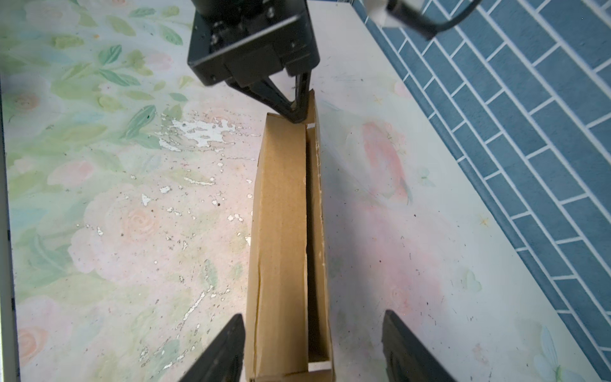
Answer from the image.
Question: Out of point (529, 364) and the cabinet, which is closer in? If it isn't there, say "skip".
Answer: skip

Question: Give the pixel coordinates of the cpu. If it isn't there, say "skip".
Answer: skip

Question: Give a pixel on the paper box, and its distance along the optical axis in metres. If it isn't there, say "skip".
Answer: (284, 232), 0.17 m

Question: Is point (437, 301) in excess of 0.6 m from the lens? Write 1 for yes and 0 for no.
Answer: 0

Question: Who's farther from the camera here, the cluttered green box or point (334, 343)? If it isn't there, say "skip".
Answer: skip

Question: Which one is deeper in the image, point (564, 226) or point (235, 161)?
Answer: point (564, 226)

